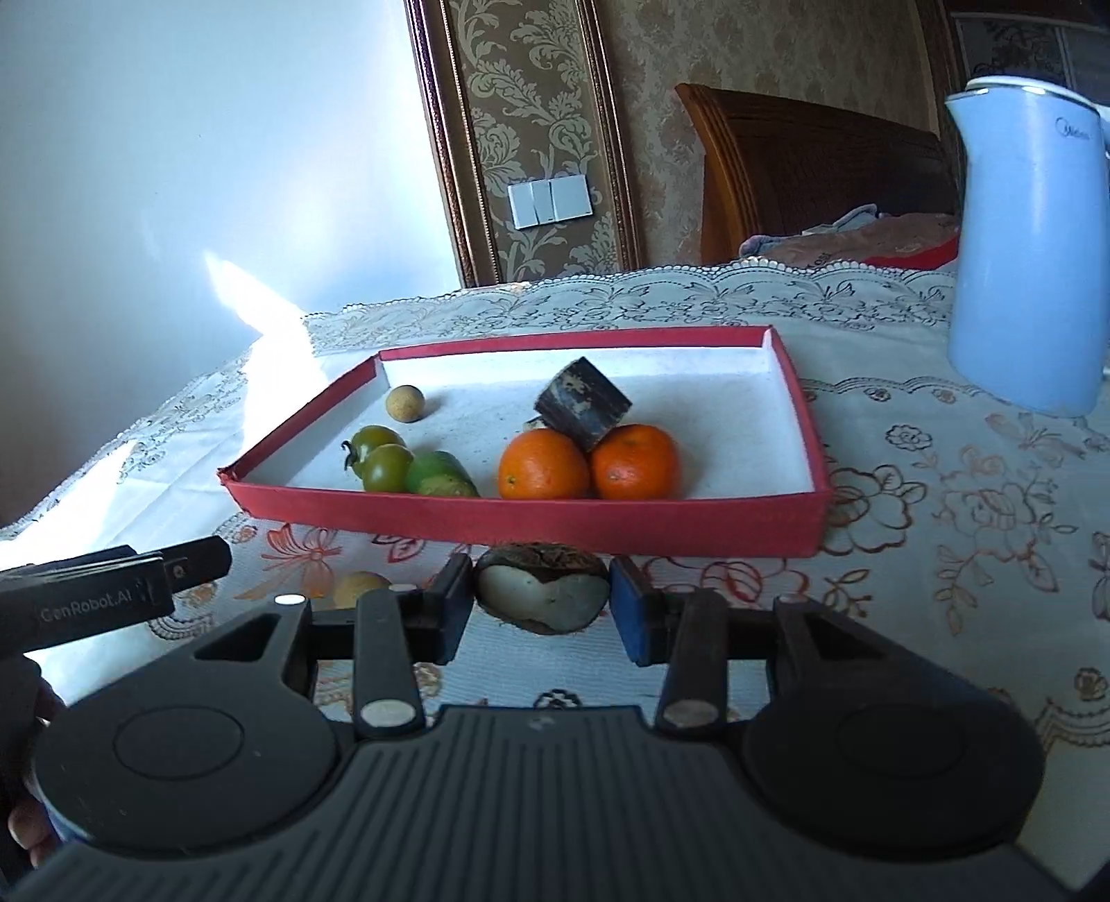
Q: If a strip of tape covers one side edge of the picture far enough to hide the small tan fruit at [404, 403] but not the dark chunk, which edge is it on: right or left?
(A) left (B) right
A: (A) left
Q: Should I advise someone starting from the dark chunk to search to the left in the image for the small tan fruit at [404, 403]?
(A) yes (B) no
A: (A) yes
